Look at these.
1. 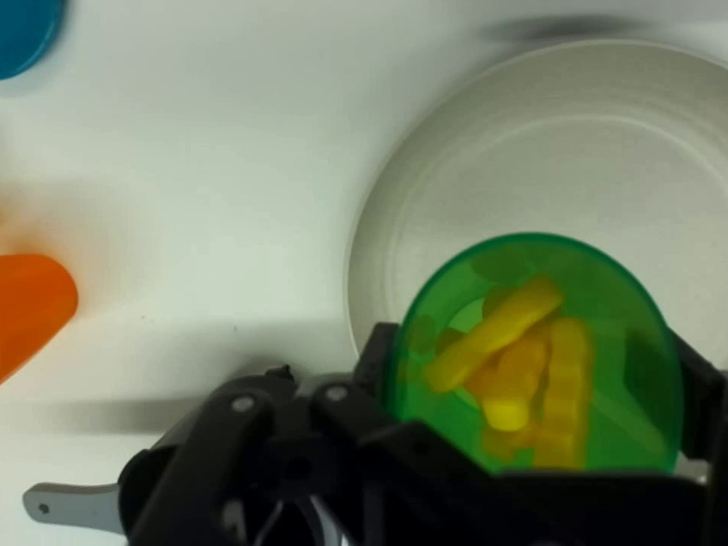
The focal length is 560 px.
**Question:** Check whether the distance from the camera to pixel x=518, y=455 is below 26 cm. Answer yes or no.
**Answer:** Yes.

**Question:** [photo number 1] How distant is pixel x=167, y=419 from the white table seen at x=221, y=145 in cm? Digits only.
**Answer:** 19.0

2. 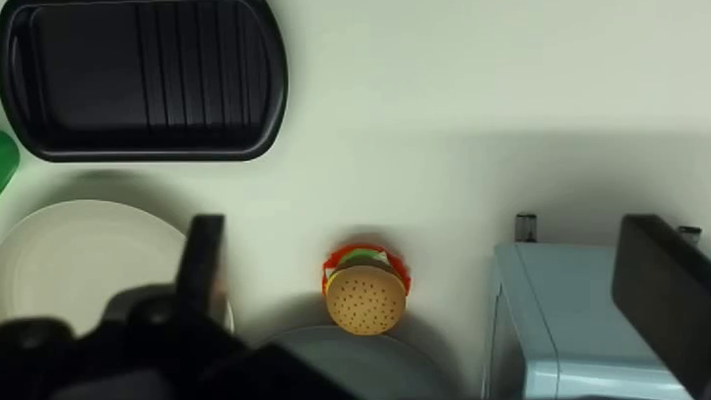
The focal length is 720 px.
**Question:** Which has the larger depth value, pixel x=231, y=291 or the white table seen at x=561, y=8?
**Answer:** pixel x=231, y=291

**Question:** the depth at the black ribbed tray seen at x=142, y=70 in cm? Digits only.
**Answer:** 61.6

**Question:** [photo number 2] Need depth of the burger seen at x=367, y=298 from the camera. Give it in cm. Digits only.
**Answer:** 63.1

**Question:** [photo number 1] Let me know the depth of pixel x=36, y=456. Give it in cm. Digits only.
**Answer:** 41.6

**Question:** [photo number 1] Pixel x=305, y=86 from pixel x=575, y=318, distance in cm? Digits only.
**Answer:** 20.6

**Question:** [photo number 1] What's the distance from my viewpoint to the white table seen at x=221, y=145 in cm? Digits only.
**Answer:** 32.5

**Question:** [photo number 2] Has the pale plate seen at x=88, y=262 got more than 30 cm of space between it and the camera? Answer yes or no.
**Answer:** Yes.

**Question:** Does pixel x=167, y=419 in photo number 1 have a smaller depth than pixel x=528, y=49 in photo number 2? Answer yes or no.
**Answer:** Yes.

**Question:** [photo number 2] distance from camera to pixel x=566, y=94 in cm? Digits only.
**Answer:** 61.7

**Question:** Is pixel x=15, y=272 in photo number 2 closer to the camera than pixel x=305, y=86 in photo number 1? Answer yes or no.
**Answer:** No.

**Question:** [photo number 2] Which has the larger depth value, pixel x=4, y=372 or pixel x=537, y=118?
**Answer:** pixel x=537, y=118

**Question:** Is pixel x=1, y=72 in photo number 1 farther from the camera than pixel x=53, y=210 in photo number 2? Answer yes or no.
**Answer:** No.

